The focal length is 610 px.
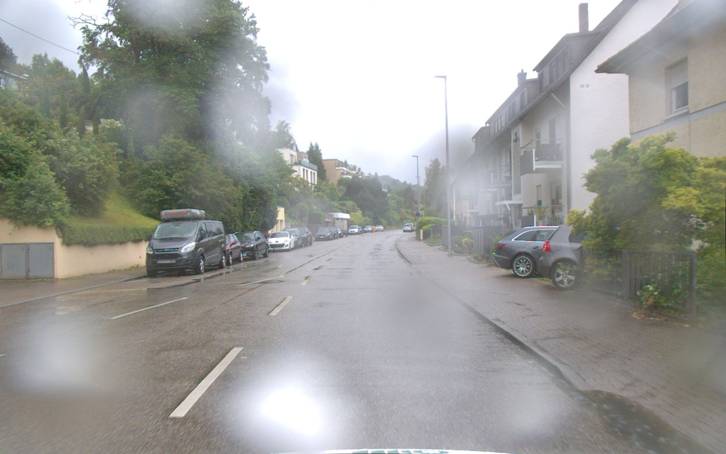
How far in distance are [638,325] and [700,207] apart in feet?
8.25

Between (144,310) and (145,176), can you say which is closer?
(144,310)

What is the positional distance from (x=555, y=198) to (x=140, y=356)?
79.5 ft

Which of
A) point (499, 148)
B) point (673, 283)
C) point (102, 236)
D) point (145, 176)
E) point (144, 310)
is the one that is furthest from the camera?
point (499, 148)

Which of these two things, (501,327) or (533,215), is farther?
(533,215)

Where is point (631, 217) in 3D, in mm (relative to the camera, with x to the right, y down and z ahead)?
(4817, -108, 11194)

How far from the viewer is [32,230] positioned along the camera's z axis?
64.3 feet

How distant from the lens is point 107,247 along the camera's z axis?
2336 centimetres

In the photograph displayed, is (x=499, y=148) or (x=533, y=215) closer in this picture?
(x=533, y=215)

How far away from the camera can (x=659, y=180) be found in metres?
10.5

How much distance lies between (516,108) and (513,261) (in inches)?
917

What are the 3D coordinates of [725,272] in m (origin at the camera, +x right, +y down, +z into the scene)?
(5.35, 0.70, 9.16)

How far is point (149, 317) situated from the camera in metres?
11.5

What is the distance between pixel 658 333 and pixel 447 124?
22762 millimetres

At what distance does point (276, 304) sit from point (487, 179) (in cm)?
2892

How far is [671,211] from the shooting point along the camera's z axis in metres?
10.1

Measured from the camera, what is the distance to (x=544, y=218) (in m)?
30.5

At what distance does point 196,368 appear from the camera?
7088 millimetres

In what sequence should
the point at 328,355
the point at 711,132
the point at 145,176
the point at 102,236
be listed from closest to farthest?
1. the point at 328,355
2. the point at 711,132
3. the point at 102,236
4. the point at 145,176

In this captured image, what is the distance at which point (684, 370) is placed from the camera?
6608 mm

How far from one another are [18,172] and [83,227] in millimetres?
3682

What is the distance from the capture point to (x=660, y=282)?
967 centimetres

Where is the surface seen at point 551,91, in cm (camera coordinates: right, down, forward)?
(836, -574, 2797)
